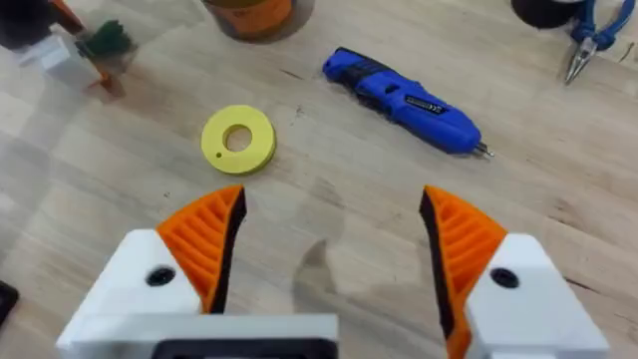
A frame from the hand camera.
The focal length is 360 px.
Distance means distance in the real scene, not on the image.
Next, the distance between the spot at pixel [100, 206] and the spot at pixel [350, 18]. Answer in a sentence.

The spot at pixel [100, 206] and the spot at pixel [350, 18] are 0.408 meters apart.

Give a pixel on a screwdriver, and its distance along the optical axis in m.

[404, 100], 0.426 meters

